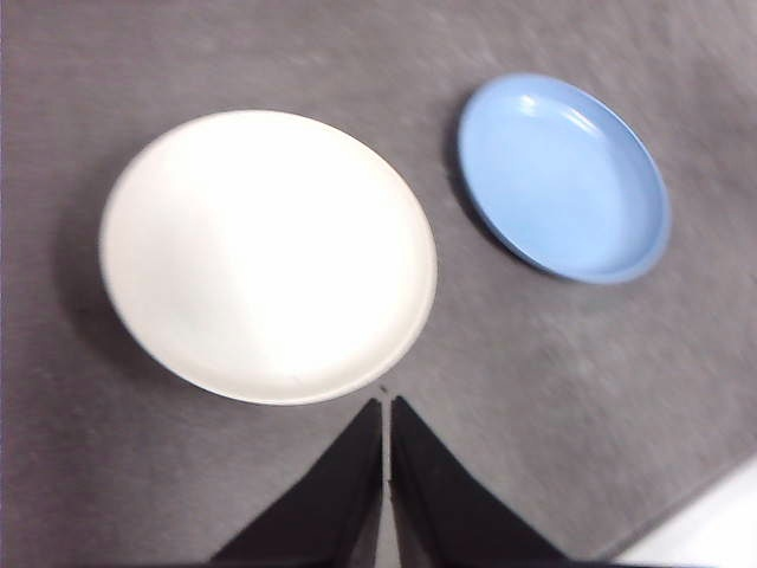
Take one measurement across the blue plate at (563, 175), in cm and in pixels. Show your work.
Actual size ≈ 20.5 cm
Opposite edges: (473, 94), (649, 269)
Size in pixels = √((649 - 473)² + (269 - 94)²) = 248 px
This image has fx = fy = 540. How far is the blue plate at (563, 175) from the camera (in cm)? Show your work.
Depth = focal length × actual size / size in pixels = 540 × 20.5 / 248 = 44.6 cm
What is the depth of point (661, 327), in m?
0.452
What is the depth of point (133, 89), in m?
0.372
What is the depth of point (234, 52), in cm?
41.3
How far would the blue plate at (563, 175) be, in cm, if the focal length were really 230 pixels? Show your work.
Depth = focal length × actual size / size in pixels = 230 × 20.5 / 248 = 19.0 cm
